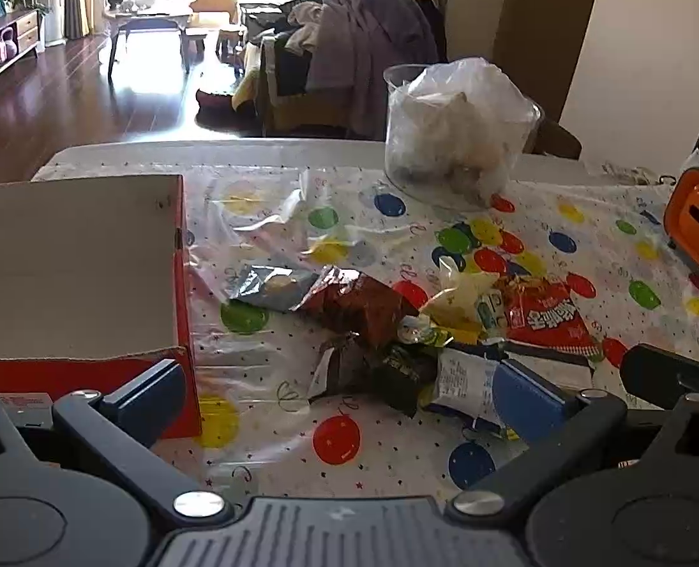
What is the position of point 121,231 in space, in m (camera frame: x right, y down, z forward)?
(-0.221, -0.048, 0.427)

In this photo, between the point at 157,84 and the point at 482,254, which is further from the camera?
the point at 157,84

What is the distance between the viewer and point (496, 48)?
2.139 meters

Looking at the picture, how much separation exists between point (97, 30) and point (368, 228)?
4.825 metres

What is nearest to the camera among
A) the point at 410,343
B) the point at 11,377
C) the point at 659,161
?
the point at 11,377

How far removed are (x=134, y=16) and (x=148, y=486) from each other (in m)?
3.626

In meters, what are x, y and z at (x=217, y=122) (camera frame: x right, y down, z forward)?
(-0.744, -0.902, 2.514)

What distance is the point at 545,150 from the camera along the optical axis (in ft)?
3.168

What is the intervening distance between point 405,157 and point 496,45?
6.290 feet

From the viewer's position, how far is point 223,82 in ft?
8.791

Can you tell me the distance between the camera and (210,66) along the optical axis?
128.25 inches

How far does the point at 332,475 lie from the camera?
1.082 feet

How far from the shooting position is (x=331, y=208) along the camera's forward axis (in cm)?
60.0

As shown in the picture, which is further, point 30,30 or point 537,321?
point 30,30

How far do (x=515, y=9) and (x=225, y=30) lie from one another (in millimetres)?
2549

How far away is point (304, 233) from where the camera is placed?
55.0 centimetres

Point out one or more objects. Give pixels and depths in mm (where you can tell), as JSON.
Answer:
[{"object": "white-labelled packet", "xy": [464, 379], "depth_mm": 384}, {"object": "red packet", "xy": [549, 316], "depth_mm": 457}, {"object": "dark red-brown packet", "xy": [359, 304], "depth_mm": 409}, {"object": "yellow packet", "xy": [460, 304], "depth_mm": 445}, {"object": "empty red cardboard box", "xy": [26, 366], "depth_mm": 235}, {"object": "clear plastic tub", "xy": [460, 132]}]

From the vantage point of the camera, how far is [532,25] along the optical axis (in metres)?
2.079
